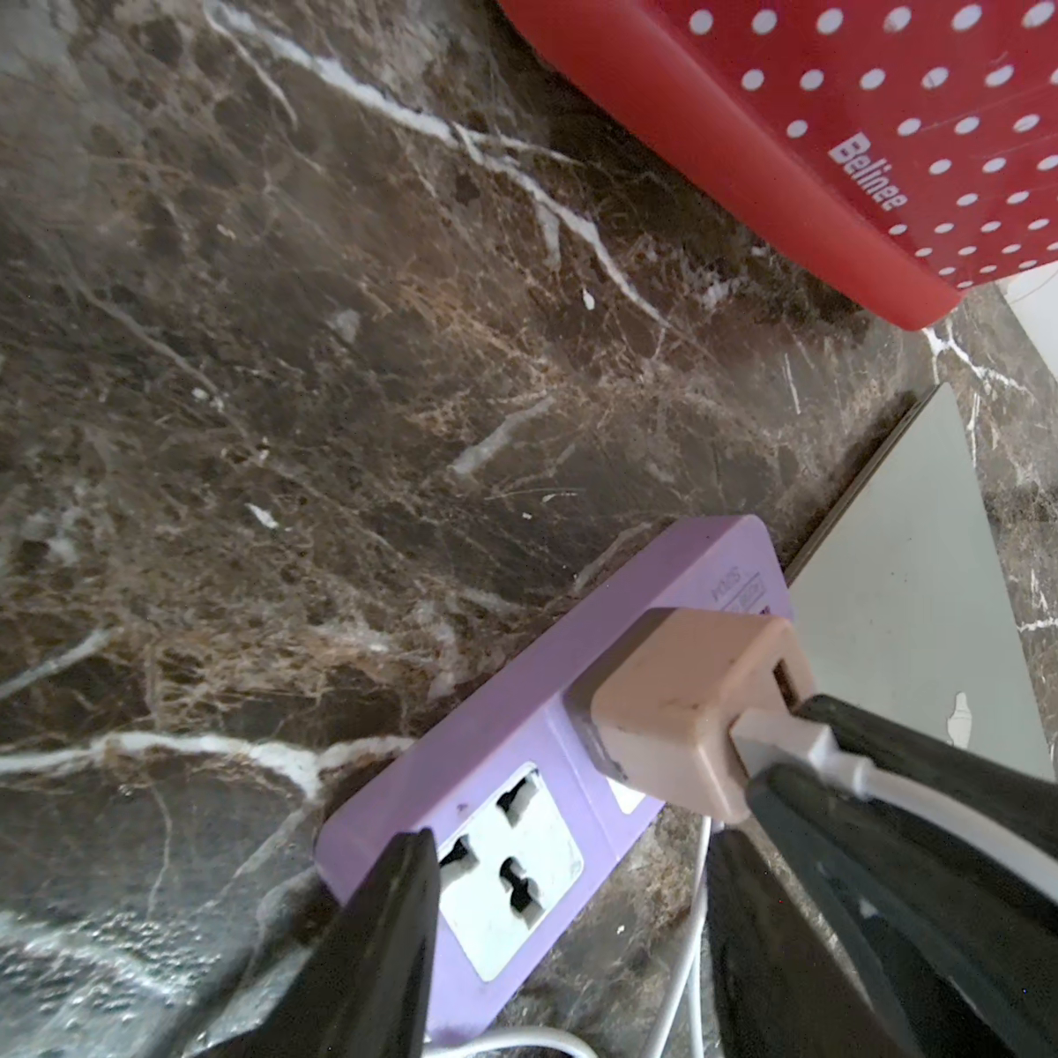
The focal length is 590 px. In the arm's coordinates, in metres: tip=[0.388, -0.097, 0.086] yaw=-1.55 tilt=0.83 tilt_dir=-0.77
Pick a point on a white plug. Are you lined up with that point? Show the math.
White plug: pixel (788, 738)
Spot straight below the gripper: (422, 774)
Error right in the picture ≈ 0.037 m
Error up in the picture ≈ 0.016 m
Picture right, in the arm's axes = (cos(yaw), sin(yaw)) = (cos(-1.55), sin(-1.55)) = (0.021, -1.000)
Picture up, in the arm's axes = (-sin(yaw), cos(yaw)) = (1.000, 0.021)
Move = error right · picture right + error up · picture up = 0.037 · (0.021, -1.000) + 0.016 · (1.000, 0.021) = (0.017, -0.037) m
Target = tip + move = (0.388, -0.097) + (0.017, -0.037) = (0.405, -0.134) m
Distance to move = √(0.017² + (-0.037)²) = 0.041 m
Lined up (within 0.02 m)? 0.041 ≥ 0.02, so no
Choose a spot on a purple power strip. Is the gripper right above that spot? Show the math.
Purple power strip: pixel (515, 733)
Spot straight below the gripper: (422, 774)
Error right in the picture ≈ 0.019 m
Error up in the picture ≈ 0.009 m
Picture right, in the arm's axes = (cos(yaw), sin(yaw)) = (cos(-1.55), sin(-1.55)) = (0.021, -1.000)
Picture up, in the arm's axes = (-sin(yaw), cos(yaw)) = (1.000, 0.021)
Move = error right · picture right + error up · picture up = 0.019 · (0.021, -1.000) + 0.009 · (1.000, 0.021) = (0.009, -0.019) m
Target = tip + move = (0.388, -0.097) + (0.009, -0.019) = (0.397, -0.116) m
Distance to move = √(0.009² + (-0.019)²) = 0.021 m
Lined up (within 0.02 m)? 0.021 ≥ 0.02, so no
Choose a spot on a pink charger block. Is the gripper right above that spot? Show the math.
Pink charger block: pixel (670, 705)
Spot straight below the gripper: (422, 774)
Error right in the picture ≈ 0.033 m
Error up in the picture ≈ 0.018 m
Picture right, in the arm's axes = (cos(yaw), sin(yaw)) = (cos(-1.55), sin(-1.55)) = (0.021, -1.000)
Picture up, in the arm's axes = (-sin(yaw), cos(yaw)) = (1.000, 0.021)
Move = error right · picture right + error up · picture up = 0.033 · (0.021, -1.000) + 0.018 · (1.000, 0.021) = (0.019, -0.033) m
Target = tip + move = (0.388, -0.097) + (0.019, -0.033) = (0.407, -0.130) m
Distance to move = √(0.019² + (-0.033)²) = 0.038 m
Lined up (within 0.02 m)? 0.038 ≥ 0.02, so no
